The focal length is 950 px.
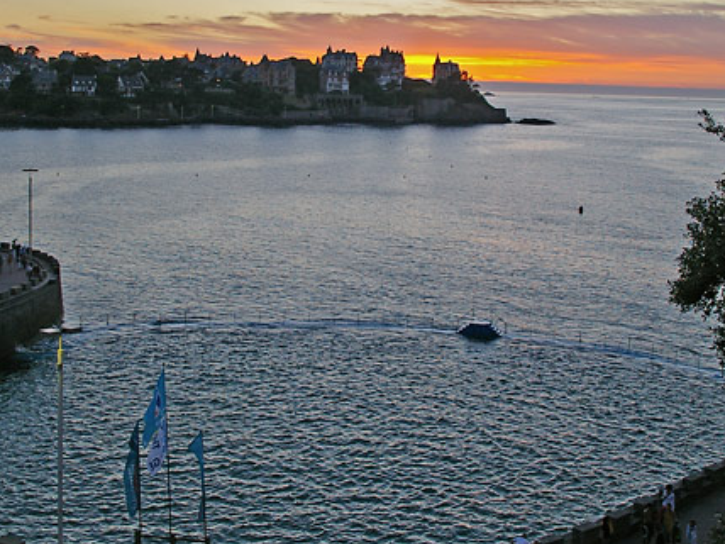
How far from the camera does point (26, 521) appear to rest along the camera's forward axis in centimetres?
2672

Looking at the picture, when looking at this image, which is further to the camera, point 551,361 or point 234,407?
point 551,361

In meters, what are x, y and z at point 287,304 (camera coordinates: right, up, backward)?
(-4.17, -1.76, -52.70)

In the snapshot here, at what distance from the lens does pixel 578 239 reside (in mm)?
76855

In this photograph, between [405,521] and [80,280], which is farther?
[80,280]

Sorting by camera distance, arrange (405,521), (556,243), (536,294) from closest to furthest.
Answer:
(405,521) < (536,294) < (556,243)

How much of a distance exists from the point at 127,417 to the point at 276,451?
6.15m

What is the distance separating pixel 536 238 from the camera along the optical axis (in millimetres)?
78346

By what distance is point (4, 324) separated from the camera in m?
41.2

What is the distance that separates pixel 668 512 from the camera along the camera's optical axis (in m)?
21.4

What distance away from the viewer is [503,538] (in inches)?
1039

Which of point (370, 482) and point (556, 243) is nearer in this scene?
point (370, 482)

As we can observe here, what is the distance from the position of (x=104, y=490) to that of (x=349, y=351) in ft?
55.6

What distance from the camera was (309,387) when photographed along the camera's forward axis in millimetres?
38432

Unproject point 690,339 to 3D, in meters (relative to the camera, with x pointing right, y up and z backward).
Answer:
(16.17, -3.33, -47.15)

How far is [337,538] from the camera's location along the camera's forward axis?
1037 inches

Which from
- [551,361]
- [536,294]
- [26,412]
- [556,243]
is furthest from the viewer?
[556,243]

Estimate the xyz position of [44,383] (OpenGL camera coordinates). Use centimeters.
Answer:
(-1271, -445, -3833)

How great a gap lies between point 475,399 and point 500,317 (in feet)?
44.9

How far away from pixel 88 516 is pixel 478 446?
42.8 ft

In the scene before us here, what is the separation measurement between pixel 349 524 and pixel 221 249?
4482 centimetres

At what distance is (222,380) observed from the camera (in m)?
39.1

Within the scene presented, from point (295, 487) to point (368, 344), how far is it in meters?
16.0
